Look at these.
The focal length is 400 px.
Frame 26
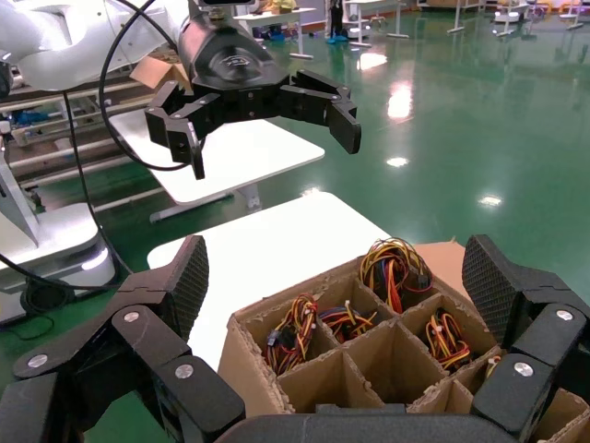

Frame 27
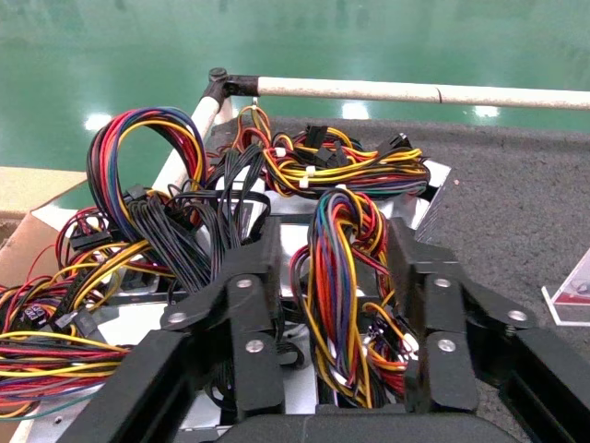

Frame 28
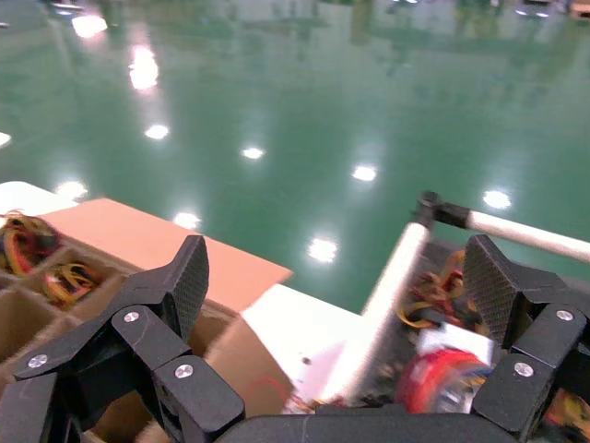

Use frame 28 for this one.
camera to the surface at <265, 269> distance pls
1.8 feet

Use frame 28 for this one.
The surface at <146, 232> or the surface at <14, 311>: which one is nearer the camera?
the surface at <14, 311>

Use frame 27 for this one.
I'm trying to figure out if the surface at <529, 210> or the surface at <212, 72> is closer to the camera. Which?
the surface at <529, 210>

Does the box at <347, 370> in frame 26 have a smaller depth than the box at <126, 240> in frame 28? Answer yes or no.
yes

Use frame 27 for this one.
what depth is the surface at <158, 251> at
0.7 feet

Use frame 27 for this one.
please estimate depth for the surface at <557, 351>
0.3 feet

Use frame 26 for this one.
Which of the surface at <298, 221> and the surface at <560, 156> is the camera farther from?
the surface at <560, 156>

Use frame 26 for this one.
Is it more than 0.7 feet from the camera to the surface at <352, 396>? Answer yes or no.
yes

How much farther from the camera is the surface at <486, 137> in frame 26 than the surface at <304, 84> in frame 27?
7.7 feet

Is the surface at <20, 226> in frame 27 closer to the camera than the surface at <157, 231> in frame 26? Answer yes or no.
yes

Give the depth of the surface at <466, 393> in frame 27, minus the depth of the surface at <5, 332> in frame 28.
-1.4 feet

